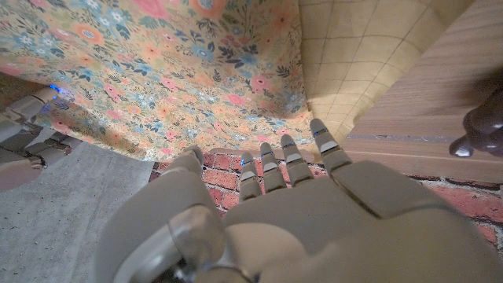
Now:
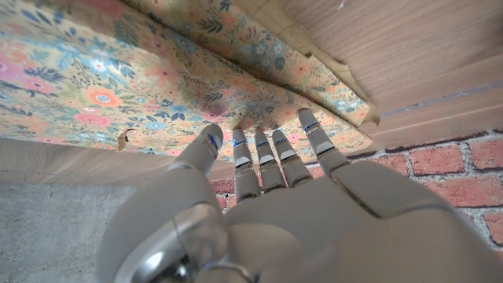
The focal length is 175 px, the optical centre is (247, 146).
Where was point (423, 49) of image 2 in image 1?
[395, 90]
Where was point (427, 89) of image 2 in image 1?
[396, 125]
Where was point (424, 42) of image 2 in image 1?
[396, 83]
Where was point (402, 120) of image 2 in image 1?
[372, 146]
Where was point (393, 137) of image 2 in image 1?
[363, 159]
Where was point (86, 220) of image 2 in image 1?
hidden
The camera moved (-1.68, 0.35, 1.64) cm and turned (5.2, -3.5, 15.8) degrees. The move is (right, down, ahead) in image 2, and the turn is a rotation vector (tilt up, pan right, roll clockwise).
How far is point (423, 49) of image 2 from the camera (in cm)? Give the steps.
In image 1: (395, 90)
Lens distortion: small, but non-square pixels can throw off triangulation
Depth ≈ 16.1 cm
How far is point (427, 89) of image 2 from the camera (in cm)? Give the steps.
In image 1: (396, 125)
Lens distortion: small
Corrected for the turn = (396, 125) rotated by (-5.2, 3.5, -15.8) degrees = (403, 97)
Shift in x = 403 − 427 = -24 px
Pixels from centre = 403 − 247 = 156 px
Depth = (focal length × move right − pixels from centre × move ahead) / shift = (175 × (-1.68) − 156 × 1.64) / (-24) = (-294 − 255.84) / (-24) = -549.84 / (-24) = 22.9 cm
